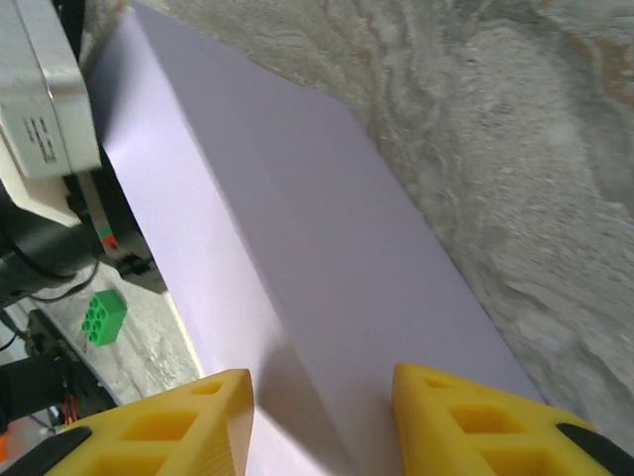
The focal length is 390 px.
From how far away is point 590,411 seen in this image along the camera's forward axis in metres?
0.18

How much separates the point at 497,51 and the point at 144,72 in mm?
163

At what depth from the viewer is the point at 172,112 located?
0.11 meters

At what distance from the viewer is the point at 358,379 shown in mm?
96

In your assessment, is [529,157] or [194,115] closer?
[194,115]

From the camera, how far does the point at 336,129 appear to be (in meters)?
0.19

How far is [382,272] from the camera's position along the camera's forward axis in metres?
0.14

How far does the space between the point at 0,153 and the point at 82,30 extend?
0.37 metres

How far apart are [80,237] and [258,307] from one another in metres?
0.12

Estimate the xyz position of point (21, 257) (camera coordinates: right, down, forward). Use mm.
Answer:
(-129, 8, 166)

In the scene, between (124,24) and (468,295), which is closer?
(124,24)

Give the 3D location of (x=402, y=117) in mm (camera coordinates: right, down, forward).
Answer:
(47, -68, 216)

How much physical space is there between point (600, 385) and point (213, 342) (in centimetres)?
17.4

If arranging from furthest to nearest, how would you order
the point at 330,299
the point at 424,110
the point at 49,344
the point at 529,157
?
the point at 49,344
the point at 424,110
the point at 529,157
the point at 330,299

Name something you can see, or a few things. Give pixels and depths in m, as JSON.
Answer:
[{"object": "lavender panel", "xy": [297, 228], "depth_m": 0.116}]

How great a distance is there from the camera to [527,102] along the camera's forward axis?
0.18 metres

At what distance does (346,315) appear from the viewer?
0.11m

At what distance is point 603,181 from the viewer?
0.17 meters
